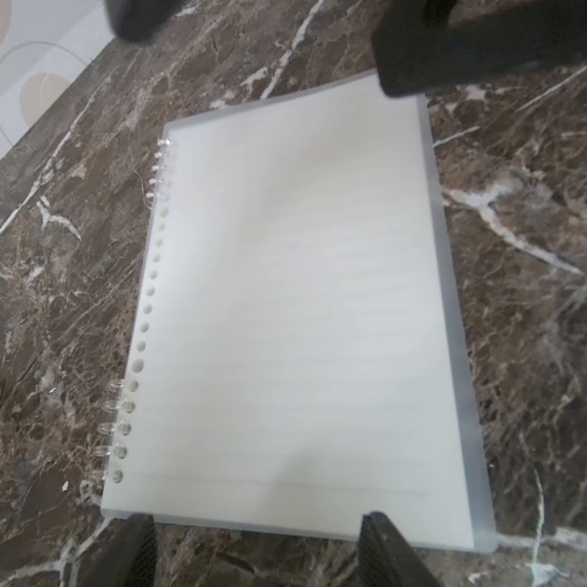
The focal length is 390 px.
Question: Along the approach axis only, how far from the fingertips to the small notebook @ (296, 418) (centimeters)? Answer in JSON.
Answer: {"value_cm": 6.1}

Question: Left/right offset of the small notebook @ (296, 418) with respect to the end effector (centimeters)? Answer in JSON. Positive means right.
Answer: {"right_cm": 1.7}

